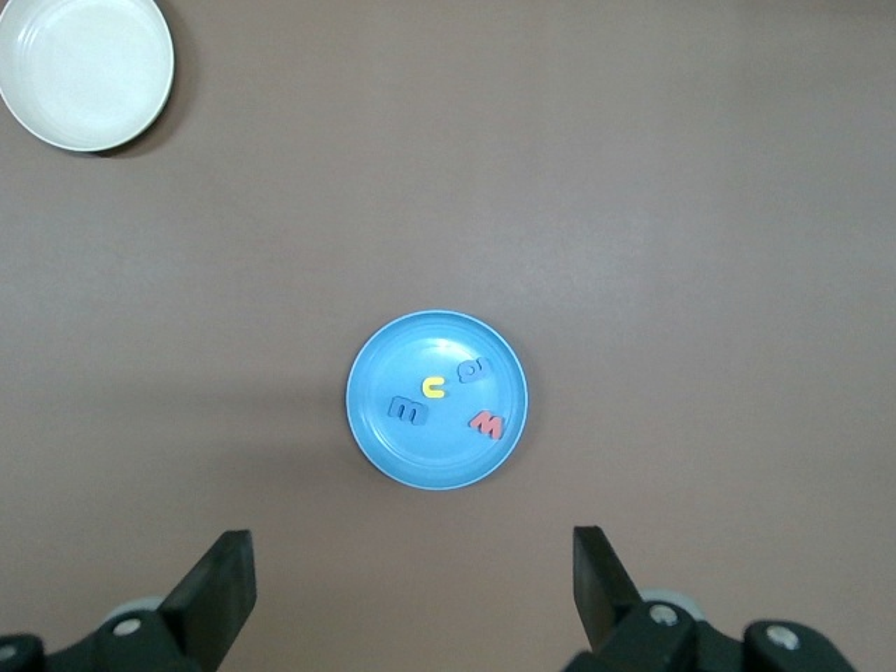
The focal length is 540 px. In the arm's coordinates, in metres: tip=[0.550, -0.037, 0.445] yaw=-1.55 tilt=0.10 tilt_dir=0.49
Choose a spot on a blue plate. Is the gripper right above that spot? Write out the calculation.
Blue plate: at (437, 395)
Spot straight below the gripper: (455, 380)
Offset right in the image ≈ -0.020 m
Offset up in the image ≈ -0.017 m
Image right, in the arm's axes = (cos(yaw), sin(yaw)) = (cos(-1.55), sin(-1.55)) = (0.021, -1.000)
Image up, in the arm's axes = (-sin(yaw), cos(yaw)) = (1.000, 0.021)
Move = offset right × image right + offset up × image up = -0.020 × (0.021, -1.000) + (-0.017) × (1.000, 0.021) = (-0.017, 0.020) m
Goal = tip + move = (0.550, -0.037) + (-0.017, 0.020) = (0.533, -0.017) m
Length of the move = √((-0.017)² + 0.020²) = 0.026 m
Lined up (within 0.02 m)? 0.026 ≥ 0.02, so no
